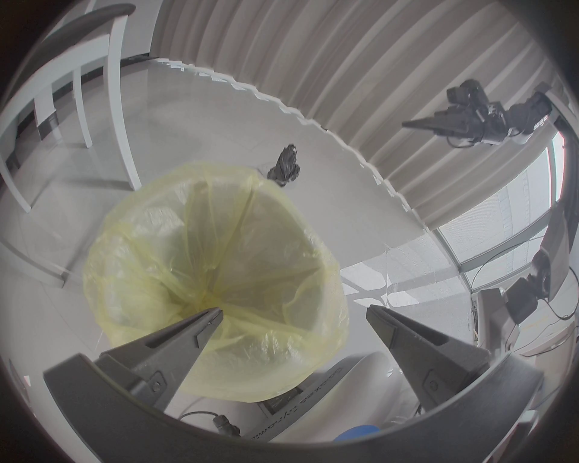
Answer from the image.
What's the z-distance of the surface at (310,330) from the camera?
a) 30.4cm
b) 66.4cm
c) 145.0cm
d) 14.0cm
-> d) 14.0cm
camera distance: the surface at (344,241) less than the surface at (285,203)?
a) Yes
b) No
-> b) No
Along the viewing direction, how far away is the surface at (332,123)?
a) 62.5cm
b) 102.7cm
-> b) 102.7cm
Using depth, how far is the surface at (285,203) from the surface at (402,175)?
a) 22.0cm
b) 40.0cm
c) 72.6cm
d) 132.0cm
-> d) 132.0cm
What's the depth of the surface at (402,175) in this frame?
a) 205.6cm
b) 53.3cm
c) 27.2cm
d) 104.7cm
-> d) 104.7cm
